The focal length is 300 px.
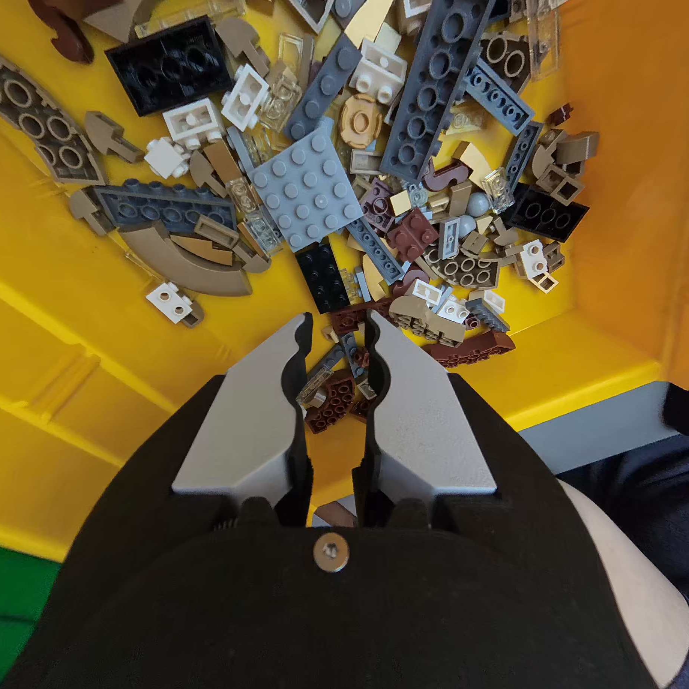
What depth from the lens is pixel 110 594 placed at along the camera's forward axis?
48mm

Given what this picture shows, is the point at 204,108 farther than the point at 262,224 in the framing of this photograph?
No

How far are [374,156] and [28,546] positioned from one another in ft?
0.503

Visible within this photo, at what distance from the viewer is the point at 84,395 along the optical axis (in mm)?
95

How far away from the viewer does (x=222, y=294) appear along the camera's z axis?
137 millimetres

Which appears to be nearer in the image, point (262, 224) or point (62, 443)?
point (62, 443)

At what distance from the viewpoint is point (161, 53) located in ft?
0.295

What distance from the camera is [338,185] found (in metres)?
0.108

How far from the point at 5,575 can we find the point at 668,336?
1.077ft

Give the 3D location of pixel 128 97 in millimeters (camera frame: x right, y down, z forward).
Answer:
(-67, -76, 91)

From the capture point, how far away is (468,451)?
0.071 m

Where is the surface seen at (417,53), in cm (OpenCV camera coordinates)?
(2.1, -8.6, 8.9)

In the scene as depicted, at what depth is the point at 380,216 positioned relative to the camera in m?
0.130

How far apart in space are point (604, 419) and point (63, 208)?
370mm

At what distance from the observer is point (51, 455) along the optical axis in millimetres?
82

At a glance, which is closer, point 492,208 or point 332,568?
point 332,568

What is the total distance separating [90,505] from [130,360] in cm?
4.8
